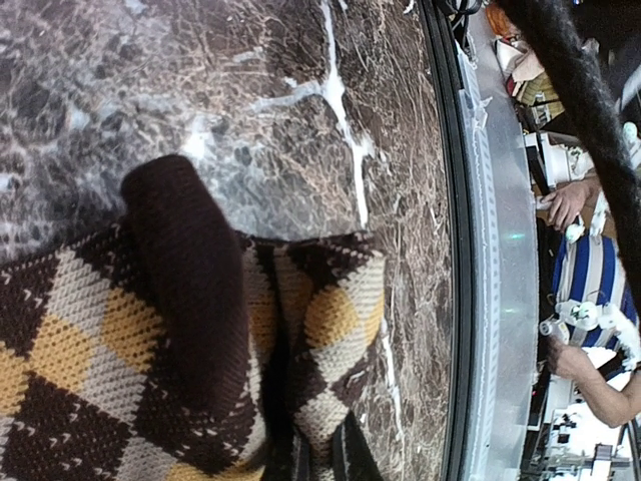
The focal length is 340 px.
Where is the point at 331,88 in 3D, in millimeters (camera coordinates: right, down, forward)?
(7, -59, 123)

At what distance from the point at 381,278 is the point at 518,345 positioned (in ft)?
1.339

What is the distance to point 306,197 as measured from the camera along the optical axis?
10.9 cm

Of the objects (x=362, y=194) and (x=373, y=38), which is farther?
(x=373, y=38)

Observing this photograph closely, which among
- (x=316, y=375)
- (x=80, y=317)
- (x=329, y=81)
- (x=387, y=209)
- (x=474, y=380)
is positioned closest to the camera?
(x=80, y=317)

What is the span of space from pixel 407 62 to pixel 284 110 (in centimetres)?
12.2

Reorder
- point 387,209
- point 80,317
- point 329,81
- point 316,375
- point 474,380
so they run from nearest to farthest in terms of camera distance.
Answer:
point 80,317
point 316,375
point 329,81
point 387,209
point 474,380

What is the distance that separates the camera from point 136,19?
6.7cm

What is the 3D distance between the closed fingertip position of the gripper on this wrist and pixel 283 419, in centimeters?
1.6

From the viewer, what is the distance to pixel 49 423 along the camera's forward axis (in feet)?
0.150

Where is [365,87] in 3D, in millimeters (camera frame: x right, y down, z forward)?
(24, -69, 142)

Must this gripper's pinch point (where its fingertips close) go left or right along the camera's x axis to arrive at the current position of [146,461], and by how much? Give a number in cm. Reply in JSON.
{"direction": "left", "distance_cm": 3.9}

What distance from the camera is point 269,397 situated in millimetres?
84

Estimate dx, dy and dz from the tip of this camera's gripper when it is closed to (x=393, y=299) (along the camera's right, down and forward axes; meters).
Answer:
(0.033, -0.029, 0.053)

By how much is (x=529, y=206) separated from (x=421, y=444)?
51.7cm

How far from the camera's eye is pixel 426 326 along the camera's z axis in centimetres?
17.0

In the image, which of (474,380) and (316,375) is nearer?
(316,375)

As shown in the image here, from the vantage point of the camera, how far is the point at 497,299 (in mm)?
281

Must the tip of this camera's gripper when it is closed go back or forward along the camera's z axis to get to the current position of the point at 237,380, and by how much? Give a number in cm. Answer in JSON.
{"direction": "back", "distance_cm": 2.9}

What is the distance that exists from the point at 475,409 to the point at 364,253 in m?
0.235

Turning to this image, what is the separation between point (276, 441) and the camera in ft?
0.242

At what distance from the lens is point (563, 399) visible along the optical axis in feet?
2.277

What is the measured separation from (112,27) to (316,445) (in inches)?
4.46

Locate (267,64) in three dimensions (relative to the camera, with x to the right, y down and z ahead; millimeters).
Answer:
(-14, -57, 100)

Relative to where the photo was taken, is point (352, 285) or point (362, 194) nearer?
point (352, 285)

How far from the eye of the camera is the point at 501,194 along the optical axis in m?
0.323

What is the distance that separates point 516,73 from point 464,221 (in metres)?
0.438
